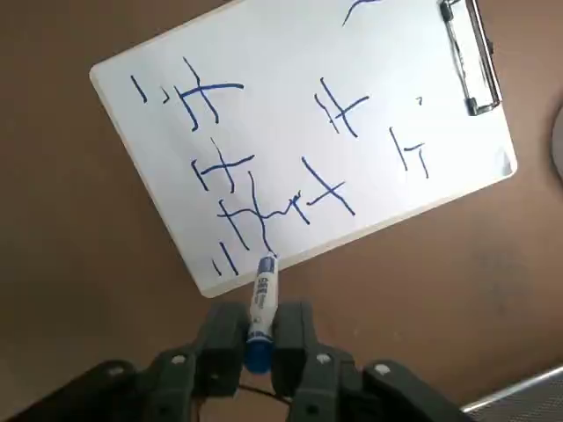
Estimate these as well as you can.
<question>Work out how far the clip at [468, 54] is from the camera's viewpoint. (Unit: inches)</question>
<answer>11.0 inches.</answer>
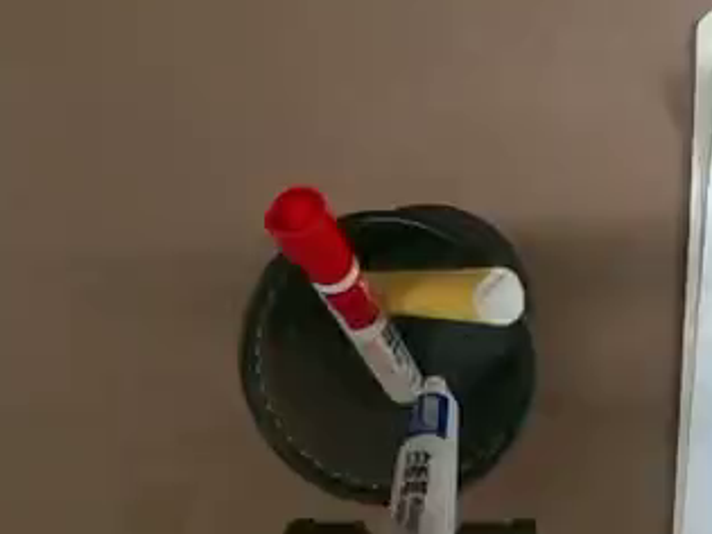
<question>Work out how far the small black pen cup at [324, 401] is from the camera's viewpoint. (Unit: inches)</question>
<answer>11.8 inches.</answer>
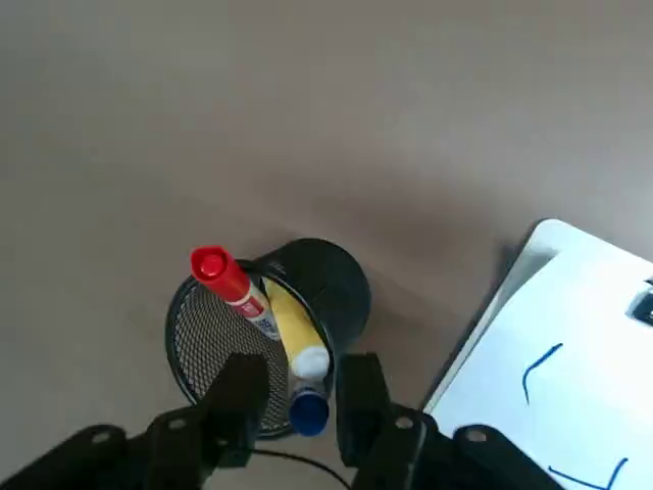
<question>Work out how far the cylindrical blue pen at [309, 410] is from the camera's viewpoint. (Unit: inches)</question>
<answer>5.7 inches.</answer>
